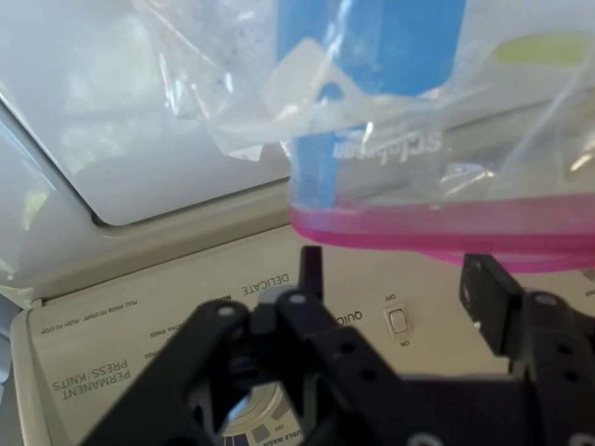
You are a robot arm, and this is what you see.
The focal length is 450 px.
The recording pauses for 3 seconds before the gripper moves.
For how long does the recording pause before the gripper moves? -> The recording pauses for 3 seconds.
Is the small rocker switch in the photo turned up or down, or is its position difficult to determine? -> Difficult to determine
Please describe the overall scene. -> The view shows a white laundry appliance with a beige control panel whose printed labels appear upside down. A transparent plastic bag with a bright pink edge and blue printing is in front of it. Blurred black gripper parts occupy the lower part of the view.
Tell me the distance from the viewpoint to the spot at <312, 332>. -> Approximately 103 mm
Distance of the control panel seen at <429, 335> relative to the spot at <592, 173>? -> Approximately 169 mm
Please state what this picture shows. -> A clear plastic bag with a pink edge is seen in front of a white appliance and its control panel, with dark gripper parts in the foreground.
